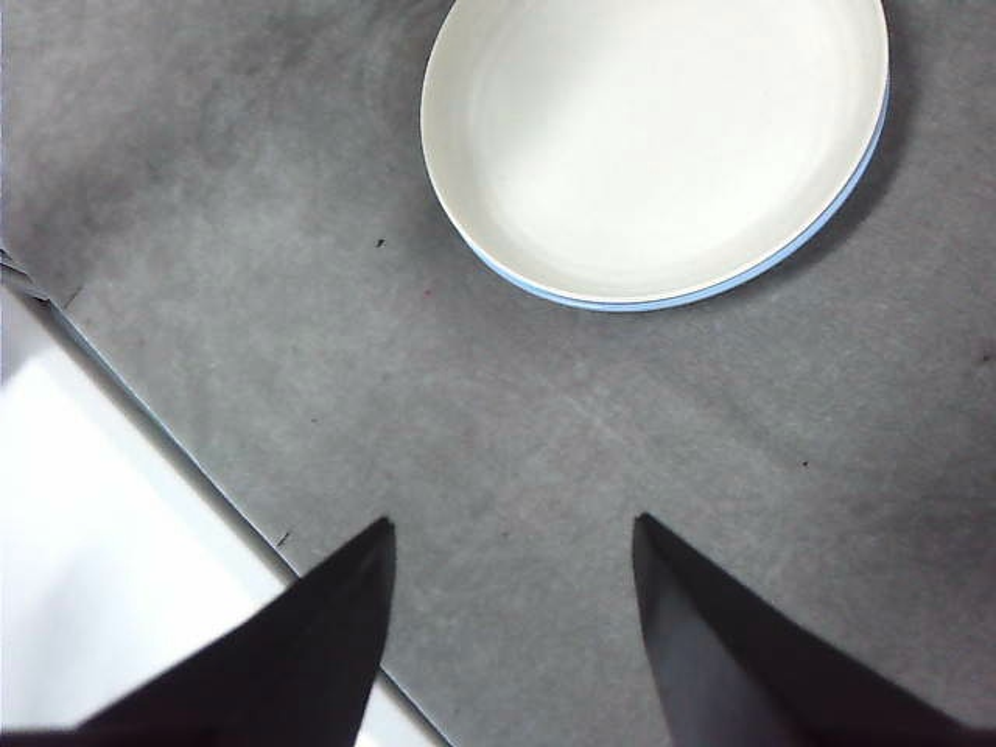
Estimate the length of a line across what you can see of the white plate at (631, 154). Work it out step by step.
Real size ≈ 19.5 cm
Edge pixels: (425, 154), (869, 154)
Apparent size = 869 - 425 = 444 px
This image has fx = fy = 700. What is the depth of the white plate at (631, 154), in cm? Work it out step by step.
Depth = focal length · real size / apparent size = 700 · 19.5 / 444 = 30.7 cm
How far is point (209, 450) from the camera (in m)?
0.374
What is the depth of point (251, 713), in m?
0.070
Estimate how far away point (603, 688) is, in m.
0.282
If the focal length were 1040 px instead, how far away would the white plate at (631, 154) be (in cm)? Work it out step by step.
Depth = focal length · real size / apparent size = 1040 · 19.5 / 444 = 45.7 cm
